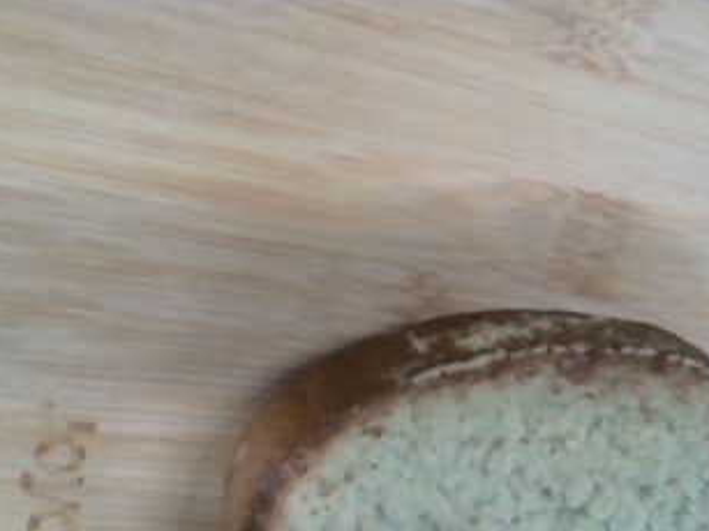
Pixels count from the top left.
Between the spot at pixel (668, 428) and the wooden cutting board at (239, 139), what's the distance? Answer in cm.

around 8.5 centimetres

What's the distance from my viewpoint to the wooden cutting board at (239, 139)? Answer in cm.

around 13.9 centimetres

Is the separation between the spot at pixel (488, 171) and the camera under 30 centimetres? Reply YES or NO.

YES

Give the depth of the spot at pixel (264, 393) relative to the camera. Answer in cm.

around 15.0 centimetres

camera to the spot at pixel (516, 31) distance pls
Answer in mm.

around 146 millimetres

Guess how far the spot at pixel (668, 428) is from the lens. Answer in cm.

around 14.7 centimetres

